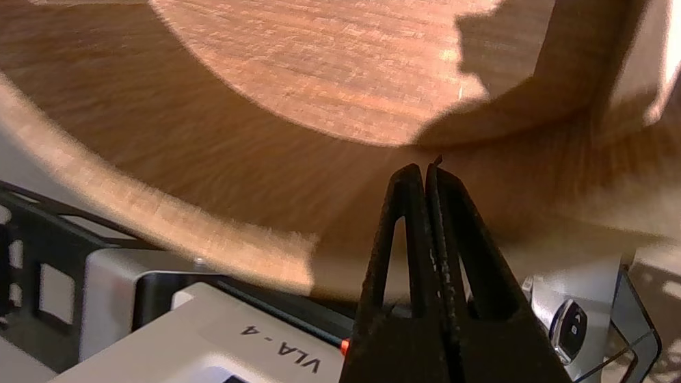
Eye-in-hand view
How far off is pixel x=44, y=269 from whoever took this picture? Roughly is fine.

In this image, the depth of pixel x=44, y=269 is roughly 432 millimeters.

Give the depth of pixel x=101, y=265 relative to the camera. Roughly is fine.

From where the picture was taken, pixel x=101, y=265 is about 372 millimeters away.

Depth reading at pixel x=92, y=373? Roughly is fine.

The distance from the camera to pixel x=92, y=373 is 255 millimeters.

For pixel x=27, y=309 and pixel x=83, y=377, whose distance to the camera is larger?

In terms of distance to the camera, between pixel x=27, y=309 and pixel x=83, y=377 the larger belongs to pixel x=27, y=309.

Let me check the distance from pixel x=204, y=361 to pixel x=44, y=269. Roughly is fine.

Pixel x=204, y=361 and pixel x=44, y=269 sit about 243 millimeters from each other.

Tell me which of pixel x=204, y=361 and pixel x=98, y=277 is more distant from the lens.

Of pixel x=204, y=361 and pixel x=98, y=277, the one with the larger depth is pixel x=98, y=277.

